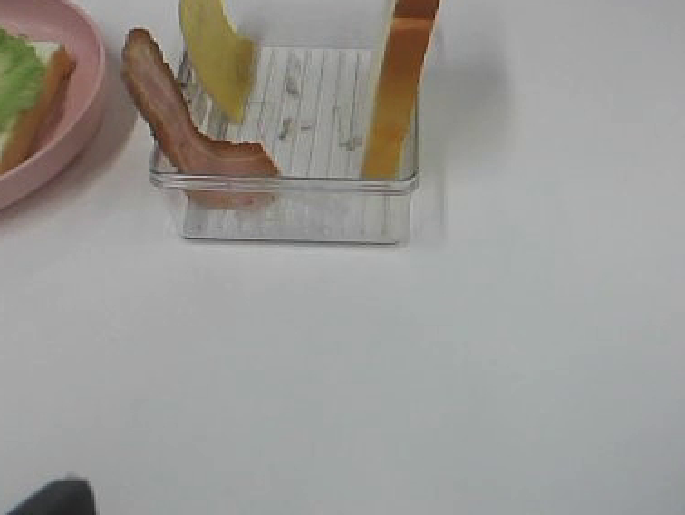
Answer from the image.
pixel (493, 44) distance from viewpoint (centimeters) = 58.8
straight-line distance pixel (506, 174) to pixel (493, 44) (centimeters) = 12.2
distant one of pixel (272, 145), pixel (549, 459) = pixel (272, 145)
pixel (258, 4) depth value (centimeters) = 57.9
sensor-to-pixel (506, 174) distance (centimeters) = 50.8
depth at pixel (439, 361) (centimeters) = 42.3
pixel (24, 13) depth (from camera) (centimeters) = 59.3
